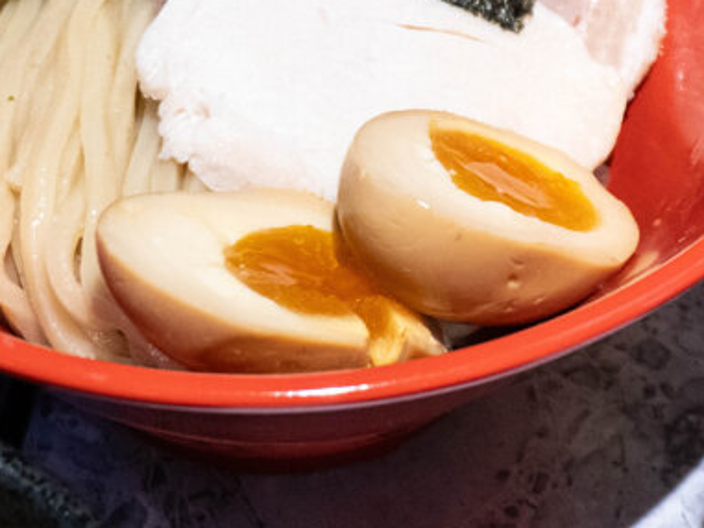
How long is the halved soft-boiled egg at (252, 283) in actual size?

5.1cm

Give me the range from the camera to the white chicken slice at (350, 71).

39.0cm

